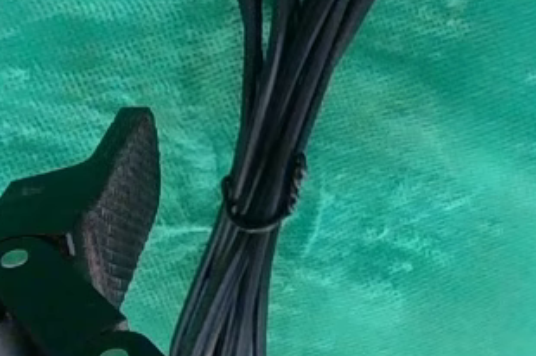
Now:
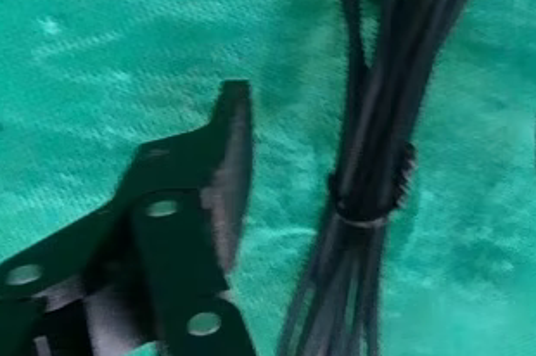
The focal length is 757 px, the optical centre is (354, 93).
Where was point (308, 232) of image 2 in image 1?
[206, 230]
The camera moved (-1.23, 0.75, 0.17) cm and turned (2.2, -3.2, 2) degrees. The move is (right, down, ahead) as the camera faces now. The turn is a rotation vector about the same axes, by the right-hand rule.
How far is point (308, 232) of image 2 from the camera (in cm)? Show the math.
Same point in image 1: (206, 230)
Lens distortion: small
Corrected for the turn = (206, 230) rotated by (-2.2, 3.2, -2) degrees = (254, 263)
Disparity in x = 254 - 308 = -54 px
Pixels from centre = 254 - 354 = -100 px
Depth = (focal length · move right - pixels from centre · move ahead) / disparity = (757 · (-1.23) - (-100) · 0.17) / (-54) = (-931.11 - (-17)) / (-54) = -914.11 / (-54) = 16.9 cm
